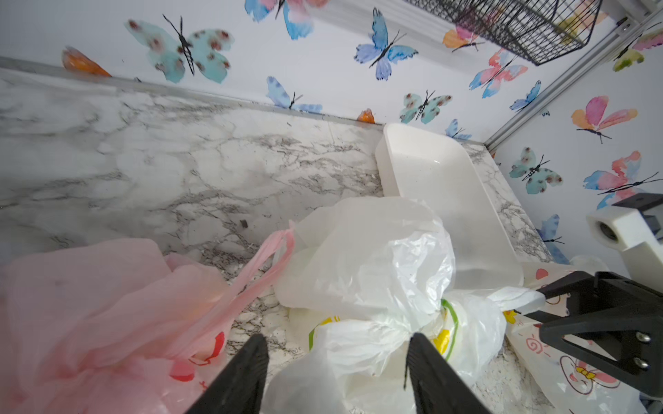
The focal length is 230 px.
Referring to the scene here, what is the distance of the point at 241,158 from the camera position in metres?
0.405

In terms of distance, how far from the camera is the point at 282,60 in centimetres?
44.5

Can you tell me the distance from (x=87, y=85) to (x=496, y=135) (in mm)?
1057

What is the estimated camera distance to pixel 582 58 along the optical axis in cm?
61.9

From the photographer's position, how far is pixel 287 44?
1.389 feet

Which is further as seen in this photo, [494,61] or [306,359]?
[494,61]

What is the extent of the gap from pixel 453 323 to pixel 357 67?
488mm

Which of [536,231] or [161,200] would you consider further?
[536,231]

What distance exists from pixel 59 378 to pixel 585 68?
105.1cm

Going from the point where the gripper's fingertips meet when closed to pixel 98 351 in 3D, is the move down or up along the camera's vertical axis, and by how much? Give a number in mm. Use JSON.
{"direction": "down", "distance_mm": 27}

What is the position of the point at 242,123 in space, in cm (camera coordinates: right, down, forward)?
(-17.6, -15.7, 44.3)

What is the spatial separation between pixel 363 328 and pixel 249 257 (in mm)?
233

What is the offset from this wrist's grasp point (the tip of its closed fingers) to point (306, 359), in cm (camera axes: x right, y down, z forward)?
(-1.4, 2.0, 2.3)

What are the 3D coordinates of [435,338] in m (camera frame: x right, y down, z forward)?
(0.072, 0.085, 0.165)

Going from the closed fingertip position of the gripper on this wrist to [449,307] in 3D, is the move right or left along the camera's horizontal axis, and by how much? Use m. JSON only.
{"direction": "right", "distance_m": 0.085}

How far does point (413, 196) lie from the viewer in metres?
0.529

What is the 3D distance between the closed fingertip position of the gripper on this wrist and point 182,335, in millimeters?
143

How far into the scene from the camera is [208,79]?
43.9cm

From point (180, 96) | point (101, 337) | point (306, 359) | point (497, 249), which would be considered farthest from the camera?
point (497, 249)

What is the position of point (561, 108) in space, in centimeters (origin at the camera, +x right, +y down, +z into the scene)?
(66.8, -28.5, 68.4)

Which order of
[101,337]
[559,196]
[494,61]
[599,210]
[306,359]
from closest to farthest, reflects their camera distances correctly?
[306,359] → [101,337] → [494,61] → [599,210] → [559,196]

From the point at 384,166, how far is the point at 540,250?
0.514 m

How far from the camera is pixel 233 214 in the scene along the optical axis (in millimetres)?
354

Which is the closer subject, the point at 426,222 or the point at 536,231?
the point at 426,222

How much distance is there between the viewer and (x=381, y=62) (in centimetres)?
49.9

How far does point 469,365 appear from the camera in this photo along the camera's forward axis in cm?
17.4

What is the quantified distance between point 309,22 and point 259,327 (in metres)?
0.463
